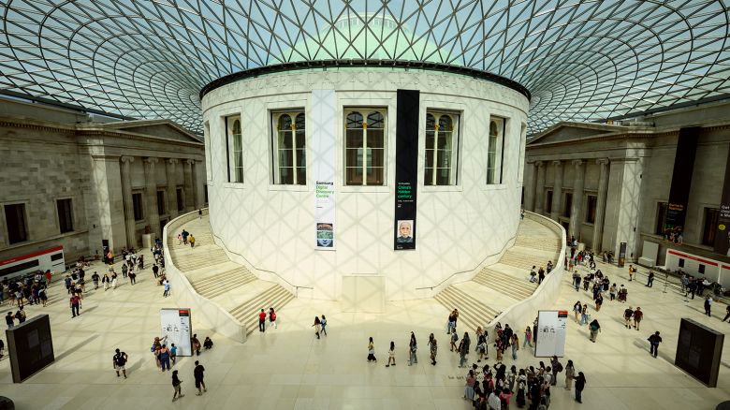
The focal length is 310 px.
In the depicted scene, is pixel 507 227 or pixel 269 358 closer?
pixel 269 358

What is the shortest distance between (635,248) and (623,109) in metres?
17.0

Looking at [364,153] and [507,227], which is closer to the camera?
[364,153]

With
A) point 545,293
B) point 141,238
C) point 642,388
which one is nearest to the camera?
point 642,388

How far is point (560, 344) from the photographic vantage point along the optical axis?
516 inches

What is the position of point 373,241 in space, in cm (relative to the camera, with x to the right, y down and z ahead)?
(54, 226, 1909)

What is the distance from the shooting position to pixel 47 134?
24.1 meters

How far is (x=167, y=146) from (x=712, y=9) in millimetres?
46943

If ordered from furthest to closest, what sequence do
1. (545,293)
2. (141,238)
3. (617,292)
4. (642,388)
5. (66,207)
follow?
1. (141,238)
2. (66,207)
3. (617,292)
4. (545,293)
5. (642,388)

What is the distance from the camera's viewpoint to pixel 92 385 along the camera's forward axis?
11438mm

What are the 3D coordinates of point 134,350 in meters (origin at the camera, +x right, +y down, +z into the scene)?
(-10.12, 6.38, 13.70)

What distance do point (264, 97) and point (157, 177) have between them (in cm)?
2391

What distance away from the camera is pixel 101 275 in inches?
933

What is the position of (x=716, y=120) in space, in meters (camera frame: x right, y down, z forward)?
(25.34, -6.11, 22.52)

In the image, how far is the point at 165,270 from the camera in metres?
22.6

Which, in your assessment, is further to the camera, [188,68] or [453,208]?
[188,68]

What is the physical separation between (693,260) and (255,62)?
114 ft

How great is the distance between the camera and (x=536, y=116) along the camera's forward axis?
47219mm

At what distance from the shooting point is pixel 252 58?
21.7 m

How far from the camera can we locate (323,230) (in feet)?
62.5

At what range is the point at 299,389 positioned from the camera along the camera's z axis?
1123 centimetres

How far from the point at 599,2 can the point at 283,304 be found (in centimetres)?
2604

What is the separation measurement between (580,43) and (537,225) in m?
16.3
